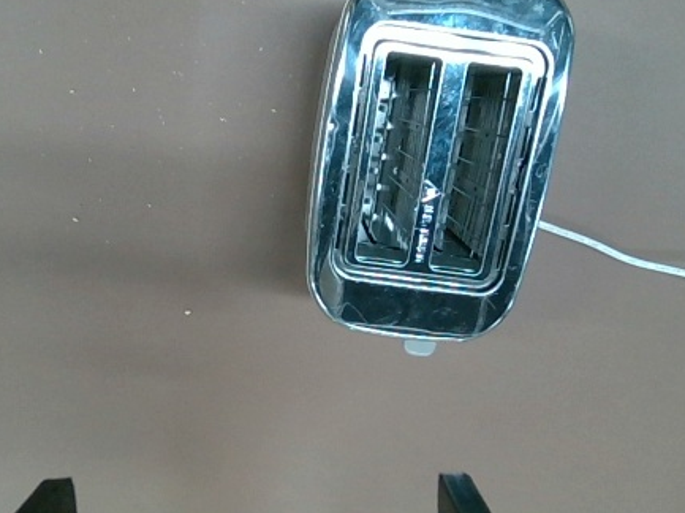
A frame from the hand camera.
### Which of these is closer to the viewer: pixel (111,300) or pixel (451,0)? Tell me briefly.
Going with pixel (451,0).

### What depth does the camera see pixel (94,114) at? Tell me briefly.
Estimated at 55.4 cm.

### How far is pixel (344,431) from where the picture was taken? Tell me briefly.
Somewhere near 65.6 cm.

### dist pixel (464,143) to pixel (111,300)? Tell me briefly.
Around 37.0 cm, point to point.

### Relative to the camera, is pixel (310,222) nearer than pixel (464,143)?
yes

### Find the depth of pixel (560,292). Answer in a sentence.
It's roughly 62.8 cm from the lens.

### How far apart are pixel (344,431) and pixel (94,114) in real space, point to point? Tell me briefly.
Close to 40.8 cm.

